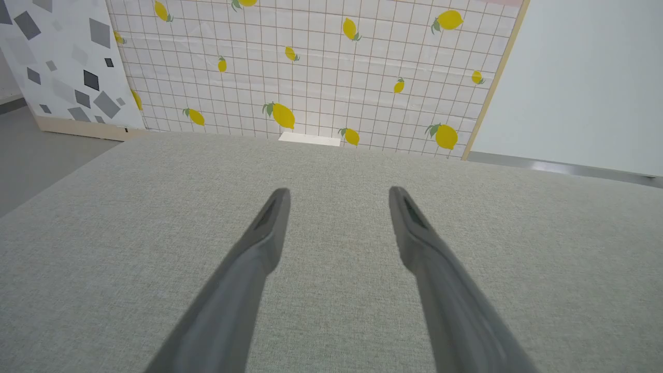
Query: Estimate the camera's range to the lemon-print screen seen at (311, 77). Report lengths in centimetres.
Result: 83.5 cm
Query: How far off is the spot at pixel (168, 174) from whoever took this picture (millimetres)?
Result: 324 mm
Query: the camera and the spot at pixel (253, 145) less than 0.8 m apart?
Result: yes
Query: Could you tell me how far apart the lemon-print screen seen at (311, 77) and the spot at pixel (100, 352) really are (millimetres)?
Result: 815 mm
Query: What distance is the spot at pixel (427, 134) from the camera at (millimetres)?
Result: 899 mm
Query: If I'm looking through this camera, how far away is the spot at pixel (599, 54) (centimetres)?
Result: 85.1 cm
